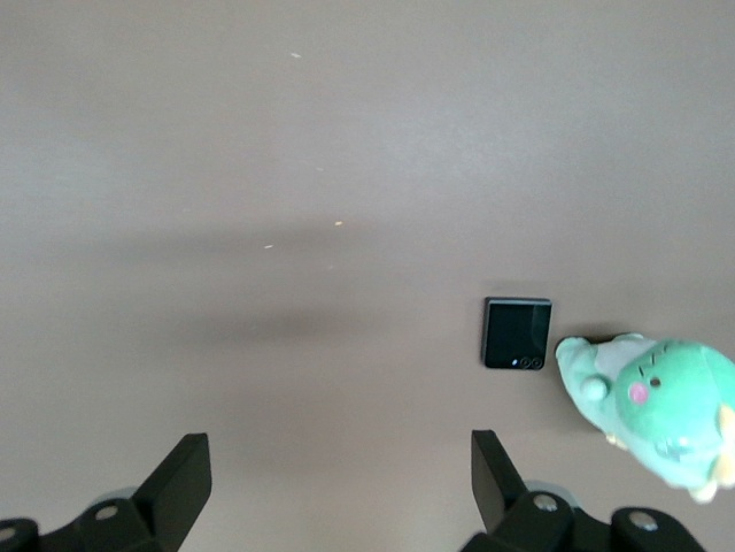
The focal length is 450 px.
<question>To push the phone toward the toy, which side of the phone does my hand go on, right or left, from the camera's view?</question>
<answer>Left.</answer>
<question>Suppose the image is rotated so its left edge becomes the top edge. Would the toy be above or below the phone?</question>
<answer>Below.</answer>
